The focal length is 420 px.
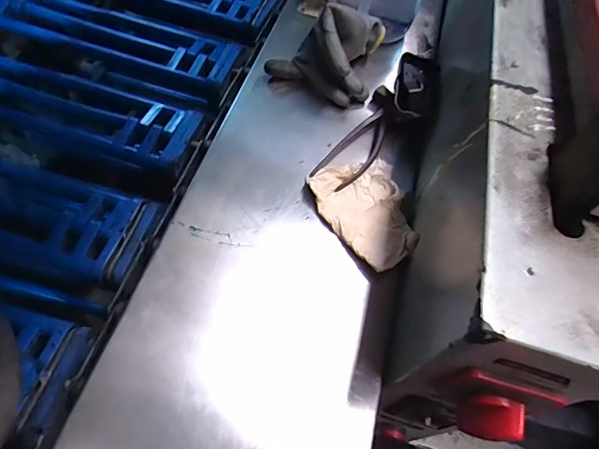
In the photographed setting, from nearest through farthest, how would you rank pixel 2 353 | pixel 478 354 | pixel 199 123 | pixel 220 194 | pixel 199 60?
pixel 478 354 < pixel 2 353 < pixel 220 194 < pixel 199 123 < pixel 199 60

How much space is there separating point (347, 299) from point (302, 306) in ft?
0.159

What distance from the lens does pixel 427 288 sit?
0.382 m

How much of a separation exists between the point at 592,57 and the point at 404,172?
0.210 meters

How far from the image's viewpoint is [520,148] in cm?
29.4

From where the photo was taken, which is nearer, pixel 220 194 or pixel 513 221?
pixel 513 221

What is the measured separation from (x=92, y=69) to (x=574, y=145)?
31.91 inches

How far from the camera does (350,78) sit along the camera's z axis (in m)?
0.487

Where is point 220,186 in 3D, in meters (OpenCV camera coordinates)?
(-0.082, -0.039, 0.435)

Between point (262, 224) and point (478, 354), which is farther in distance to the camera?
point (262, 224)

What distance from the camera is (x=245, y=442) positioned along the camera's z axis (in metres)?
0.458

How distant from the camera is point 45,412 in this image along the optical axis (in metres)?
0.333

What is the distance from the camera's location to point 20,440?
0.321 m

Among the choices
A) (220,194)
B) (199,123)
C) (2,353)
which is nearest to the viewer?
(2,353)

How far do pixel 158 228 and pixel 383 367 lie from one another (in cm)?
25.6

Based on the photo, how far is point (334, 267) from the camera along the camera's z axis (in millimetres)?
417

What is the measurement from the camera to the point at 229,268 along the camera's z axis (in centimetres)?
39.4

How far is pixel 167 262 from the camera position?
1.234ft

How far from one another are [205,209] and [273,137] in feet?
0.424

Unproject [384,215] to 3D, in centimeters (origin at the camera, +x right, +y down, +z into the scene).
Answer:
(8.8, -0.9, 43.2)

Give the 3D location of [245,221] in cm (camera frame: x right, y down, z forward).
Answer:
(-5.4, -0.3, 41.6)

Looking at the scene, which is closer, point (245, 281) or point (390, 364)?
point (390, 364)

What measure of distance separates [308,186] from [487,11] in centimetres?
24.8
